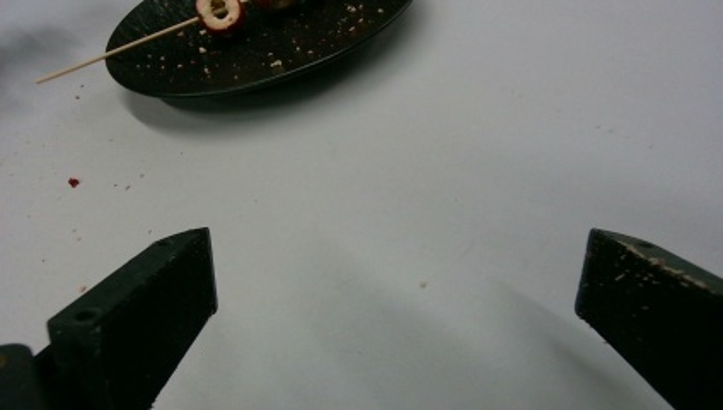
Estimate how far from the lens the skewer seen at (120, 48) is. Give it in millimeters. Use a full sentence. Answer: The distance from the camera to the skewer seen at (120, 48) is 233 millimetres.
The point at (135, 228) and the plate seen at (326, 38): which of them is farther from the lens? Use a full sentence. Answer: Between the point at (135, 228) and the plate seen at (326, 38), the more distant from the lens is the plate seen at (326, 38).
What's the distance to the point at (224, 122) from the camera position, in millimeters? Use a full sentence. Answer: From where the picture was taken, the point at (224, 122) is about 205 millimetres away.
Does the camera see the point at (99, 214) at a greater distance than the point at (676, 128)? Answer: yep
Quick check: how far is the plate seen at (326, 38) from the skewer seen at (120, 48), in millimeters? Use a full sentence. Answer: In the real scene, the plate seen at (326, 38) and the skewer seen at (120, 48) are separated by 133 millimetres, point to point.
